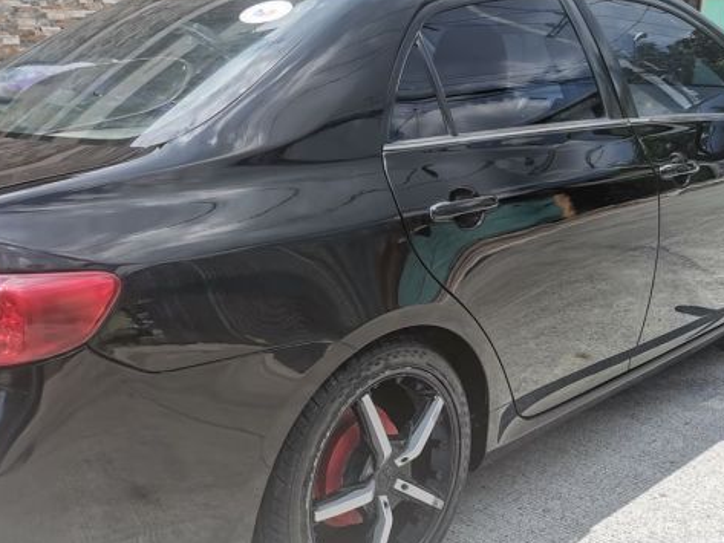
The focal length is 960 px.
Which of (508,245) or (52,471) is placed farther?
(508,245)

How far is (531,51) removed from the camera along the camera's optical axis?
9.74ft

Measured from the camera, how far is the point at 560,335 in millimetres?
2931

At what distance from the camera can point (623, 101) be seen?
3223mm

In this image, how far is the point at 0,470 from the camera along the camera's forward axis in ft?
5.63

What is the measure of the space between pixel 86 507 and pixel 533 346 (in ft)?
4.78

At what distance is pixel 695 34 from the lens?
3.80 m

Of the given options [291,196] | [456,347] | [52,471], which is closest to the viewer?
[52,471]

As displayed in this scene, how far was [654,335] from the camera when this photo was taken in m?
3.41

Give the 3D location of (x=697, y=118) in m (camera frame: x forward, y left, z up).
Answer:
(3.56, -1.20, 0.55)

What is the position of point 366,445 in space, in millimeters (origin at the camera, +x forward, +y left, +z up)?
(2424, -10, -441)

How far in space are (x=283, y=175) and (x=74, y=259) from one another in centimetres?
57

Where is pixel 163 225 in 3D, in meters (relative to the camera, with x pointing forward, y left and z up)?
(1.93, 0.41, 0.09)

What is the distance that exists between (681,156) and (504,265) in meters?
1.09

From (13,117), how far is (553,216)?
1.54m

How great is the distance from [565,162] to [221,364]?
1384 mm

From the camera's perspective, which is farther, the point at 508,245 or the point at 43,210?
the point at 508,245

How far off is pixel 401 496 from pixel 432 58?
118 centimetres

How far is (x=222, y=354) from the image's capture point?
6.47ft

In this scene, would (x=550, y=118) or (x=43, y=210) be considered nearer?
(x=43, y=210)

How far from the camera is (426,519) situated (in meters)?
2.61

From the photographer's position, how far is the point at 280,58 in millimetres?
2313

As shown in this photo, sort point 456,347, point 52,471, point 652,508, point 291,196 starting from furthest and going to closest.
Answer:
point 652,508 → point 456,347 → point 291,196 → point 52,471
